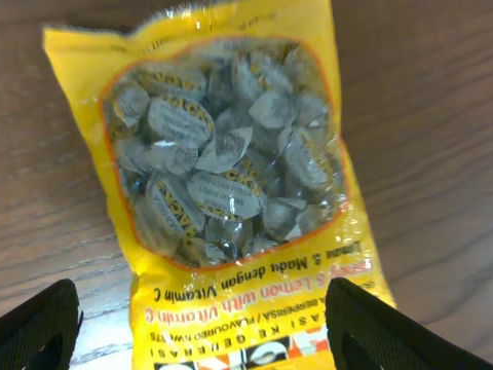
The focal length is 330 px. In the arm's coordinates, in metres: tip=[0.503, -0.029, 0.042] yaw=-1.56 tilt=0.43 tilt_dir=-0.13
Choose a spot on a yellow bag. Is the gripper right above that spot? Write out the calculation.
Yellow bag: at (243, 227)
Spot straight below the gripper: (193, 281)
Gap right in the image ≈ 0.017 m
Gap up in the image ≈ 0.020 m
Image right, in the arm's axes = (cos(yaw), sin(yaw)) = (cos(-1.56), sin(-1.56)) = (0.011, -1.000)
Image up, in the arm's axes = (-sin(yaw), cos(yaw)) = (1.000, 0.011)
Move = gap right * image right + gap up * image up = 0.017 * (0.011, -1.000) + 0.020 * (1.000, 0.011) = (0.020, -0.017) m
Goal = tip + move = (0.503, -0.029) + (0.020, -0.017) = (0.523, -0.046) m
Length of the move = sqrt(0.020^2 + (-0.017)^2) = 0.026 m
Lined up (within 0.02 m)? 0.026 >= 0.02, so no
